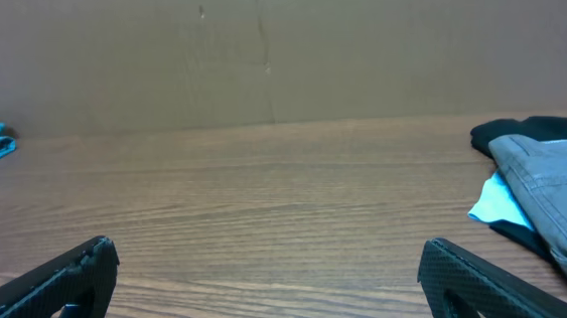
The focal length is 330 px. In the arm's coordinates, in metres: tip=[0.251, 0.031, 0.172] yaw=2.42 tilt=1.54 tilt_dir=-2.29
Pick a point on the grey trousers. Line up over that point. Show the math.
Grey trousers: at (547, 168)
Going straight down, the gripper lands: below the picture
Error right in the picture ≈ 0.273 m
Error up in the picture ≈ 0.219 m
Picture right, in the arm's axes = (cos(yaw), sin(yaw)) = (cos(2.42), sin(2.42)) = (-0.751, 0.661)
Picture up, in the arm's axes = (-sin(yaw), cos(yaw)) = (-0.661, -0.751)
Move = error right × picture right + error up × picture up = 0.273 × (-0.751, 0.661) + 0.219 × (-0.661, -0.751) = (-0.350, 0.016) m
New position = tip + move = (0.251, 0.031) + (-0.350, 0.016) = (-0.099, 0.047) m
Distance to move = √((-0.350)² + 0.016²) = 0.350 m
Lined up to begin with (within 0.02 m)? 0.350 ≥ 0.02, so no
